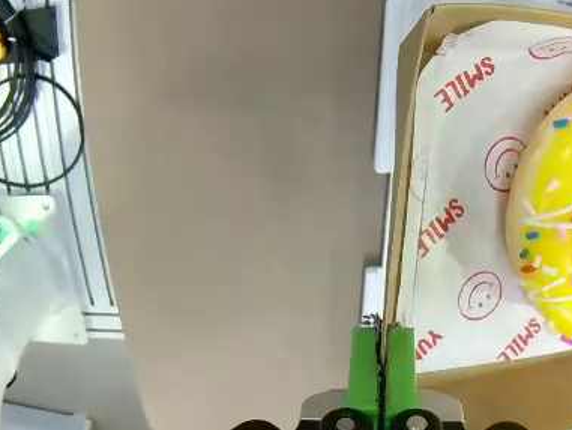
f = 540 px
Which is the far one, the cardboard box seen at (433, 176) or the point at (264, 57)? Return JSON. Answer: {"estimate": "point at (264, 57)"}
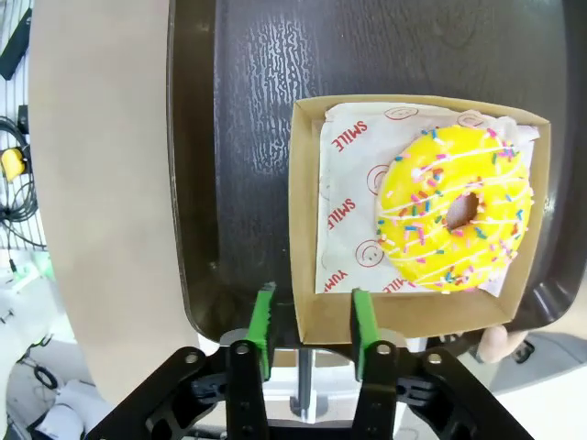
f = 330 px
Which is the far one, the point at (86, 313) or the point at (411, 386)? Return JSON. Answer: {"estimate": "point at (86, 313)"}
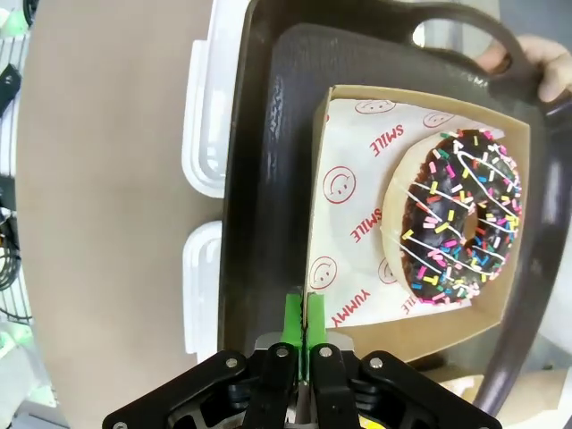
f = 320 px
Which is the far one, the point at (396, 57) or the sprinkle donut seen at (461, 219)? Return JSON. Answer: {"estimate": "point at (396, 57)"}
